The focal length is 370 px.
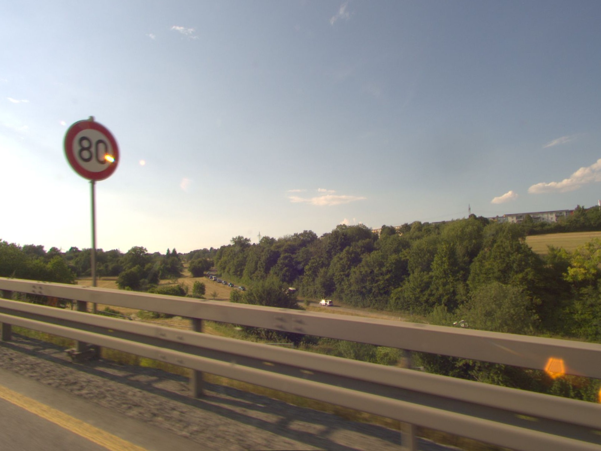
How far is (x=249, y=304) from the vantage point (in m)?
54.3

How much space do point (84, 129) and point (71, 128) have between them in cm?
15

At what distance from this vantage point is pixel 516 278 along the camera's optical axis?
72377 millimetres

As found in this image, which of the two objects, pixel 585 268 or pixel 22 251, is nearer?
pixel 22 251

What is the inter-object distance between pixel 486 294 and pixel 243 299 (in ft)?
126

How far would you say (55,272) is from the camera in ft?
213

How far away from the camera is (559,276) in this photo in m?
75.5

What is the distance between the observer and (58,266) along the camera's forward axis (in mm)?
65889

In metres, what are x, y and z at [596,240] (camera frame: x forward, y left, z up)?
(73.14, -56.77, -2.83)

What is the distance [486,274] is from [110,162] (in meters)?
85.8

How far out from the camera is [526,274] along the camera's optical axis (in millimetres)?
73271

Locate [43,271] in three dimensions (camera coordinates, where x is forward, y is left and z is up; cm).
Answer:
(6283, 4520, -778)

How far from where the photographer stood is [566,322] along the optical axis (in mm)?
67398

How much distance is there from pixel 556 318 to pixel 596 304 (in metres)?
6.90

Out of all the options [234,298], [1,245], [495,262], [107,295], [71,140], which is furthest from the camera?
[495,262]

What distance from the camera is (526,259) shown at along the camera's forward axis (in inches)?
2933

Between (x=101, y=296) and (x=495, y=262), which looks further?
(x=495, y=262)

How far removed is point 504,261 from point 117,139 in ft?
280

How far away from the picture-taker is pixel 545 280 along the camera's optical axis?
78.7 metres

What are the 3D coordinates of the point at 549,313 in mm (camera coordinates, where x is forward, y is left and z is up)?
(69203, -45601, -15561)

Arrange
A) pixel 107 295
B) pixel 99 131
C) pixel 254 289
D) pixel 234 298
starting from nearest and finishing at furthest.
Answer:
pixel 107 295 → pixel 99 131 → pixel 254 289 → pixel 234 298

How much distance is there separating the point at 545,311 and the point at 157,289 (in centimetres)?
7622

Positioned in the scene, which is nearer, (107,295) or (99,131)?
(107,295)
